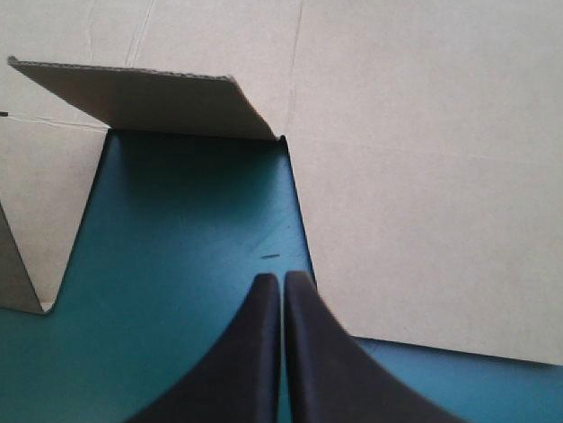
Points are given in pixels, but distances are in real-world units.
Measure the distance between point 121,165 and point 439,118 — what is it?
182mm

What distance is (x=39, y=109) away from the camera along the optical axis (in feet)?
0.851

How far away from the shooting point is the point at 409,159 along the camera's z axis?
0.246 m

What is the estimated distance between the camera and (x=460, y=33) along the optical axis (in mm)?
275

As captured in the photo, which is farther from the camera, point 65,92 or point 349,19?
point 349,19

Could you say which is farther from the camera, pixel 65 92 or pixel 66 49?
pixel 66 49

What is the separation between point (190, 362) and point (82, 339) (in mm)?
54

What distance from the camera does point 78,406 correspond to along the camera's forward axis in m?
0.206

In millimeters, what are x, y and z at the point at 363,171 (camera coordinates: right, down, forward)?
(45, -22, 244)

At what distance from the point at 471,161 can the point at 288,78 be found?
0.115m

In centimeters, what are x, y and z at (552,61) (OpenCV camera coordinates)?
(16.3, -9.0, 26.7)

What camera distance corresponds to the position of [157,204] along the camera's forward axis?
0.239 m

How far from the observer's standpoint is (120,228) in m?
0.234

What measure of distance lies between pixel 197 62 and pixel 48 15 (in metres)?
0.107

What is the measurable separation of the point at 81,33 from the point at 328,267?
213 mm

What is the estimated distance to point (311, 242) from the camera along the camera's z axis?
9.08 inches

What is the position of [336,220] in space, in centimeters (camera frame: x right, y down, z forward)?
(2.9, 0.5, 23.5)

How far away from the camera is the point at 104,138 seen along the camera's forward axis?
0.828 ft

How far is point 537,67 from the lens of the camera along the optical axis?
0.265 m

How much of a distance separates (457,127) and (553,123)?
0.054 m
